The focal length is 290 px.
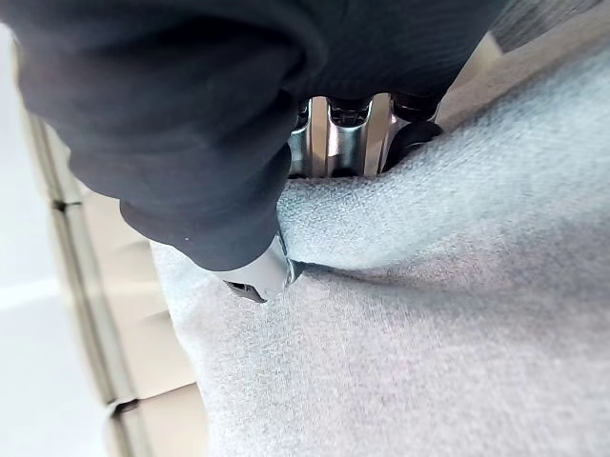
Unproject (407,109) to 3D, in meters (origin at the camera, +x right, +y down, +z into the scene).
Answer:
(0.034, -0.040, 0.089)

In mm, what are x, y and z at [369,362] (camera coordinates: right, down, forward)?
(26, 44, 103)

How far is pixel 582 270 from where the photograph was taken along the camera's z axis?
0.316ft

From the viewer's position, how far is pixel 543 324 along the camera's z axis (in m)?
0.095

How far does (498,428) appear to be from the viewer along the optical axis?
9.6 centimetres

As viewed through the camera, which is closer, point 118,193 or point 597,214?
point 118,193

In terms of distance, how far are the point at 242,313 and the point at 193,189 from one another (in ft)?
0.232

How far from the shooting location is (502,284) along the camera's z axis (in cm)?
10.3

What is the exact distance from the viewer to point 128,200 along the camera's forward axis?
0.069 m

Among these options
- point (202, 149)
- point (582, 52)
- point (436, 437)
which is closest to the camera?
point (202, 149)

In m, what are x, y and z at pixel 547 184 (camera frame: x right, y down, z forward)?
(0.084, -0.018, 0.096)

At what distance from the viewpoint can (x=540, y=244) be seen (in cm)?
10.2

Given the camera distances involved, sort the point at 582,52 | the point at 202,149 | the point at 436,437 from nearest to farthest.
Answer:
the point at 202,149 → the point at 582,52 → the point at 436,437

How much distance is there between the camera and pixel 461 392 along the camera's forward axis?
102mm

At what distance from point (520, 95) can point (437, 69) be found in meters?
0.030

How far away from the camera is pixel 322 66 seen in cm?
6.6

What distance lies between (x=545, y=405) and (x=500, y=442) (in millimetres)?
19

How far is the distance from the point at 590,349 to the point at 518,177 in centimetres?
5.8

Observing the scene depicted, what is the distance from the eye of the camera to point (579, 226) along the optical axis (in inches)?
3.89

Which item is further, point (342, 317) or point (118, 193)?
point (342, 317)

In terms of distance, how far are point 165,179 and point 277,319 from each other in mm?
73

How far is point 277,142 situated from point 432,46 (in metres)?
0.045
